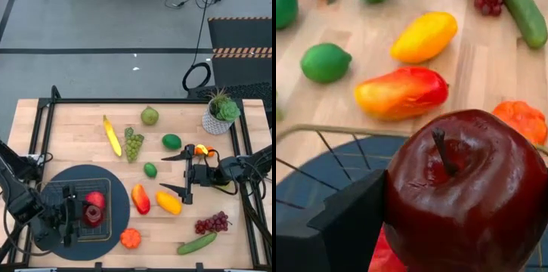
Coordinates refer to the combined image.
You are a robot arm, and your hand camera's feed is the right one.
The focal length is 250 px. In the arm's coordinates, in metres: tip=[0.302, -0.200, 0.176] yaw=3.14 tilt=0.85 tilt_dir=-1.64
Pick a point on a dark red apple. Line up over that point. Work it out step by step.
Dark red apple: pixel (467, 192)
Spot straight below the gripper: (464, 181)
Gap right in the image ≈ -0.004 m
Gap up in the image ≈ -0.013 m
Image right, in the arm's axes = (cos(yaw), sin(yaw)) = (cos(3.14), sin(3.14)) = (-1.000, 0.002)
Image up, in the arm's axes = (-sin(yaw), cos(yaw)) = (-0.002, -1.000)
Move = gap right · image right + gap up · image up = -0.004 · (-1.000, 0.002) + (-0.013) · (-0.002, -1.000) = (0.004, 0.013) m
New position = tip + move = (0.302, -0.200) + (0.004, 0.013) = (0.306, -0.187) m
Length of the move = √(0.004² + 0.013²) = 0.014 m
Lined up to begin with (within 0.02 m)? 0.014 < 0.02, so yes
